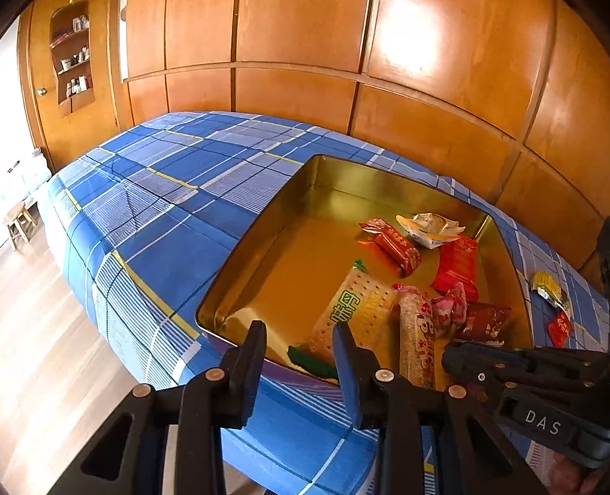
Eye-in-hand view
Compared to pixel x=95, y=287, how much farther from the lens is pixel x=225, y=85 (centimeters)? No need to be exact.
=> 40 cm.
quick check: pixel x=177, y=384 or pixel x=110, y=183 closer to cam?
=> Pixel x=177, y=384.
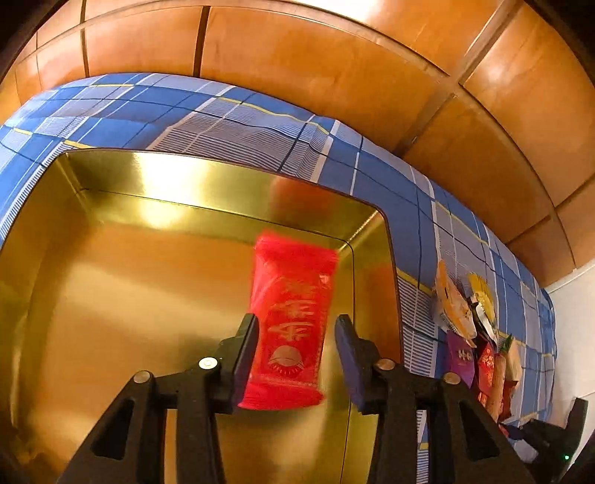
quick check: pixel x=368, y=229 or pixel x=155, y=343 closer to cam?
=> Pixel x=155, y=343.
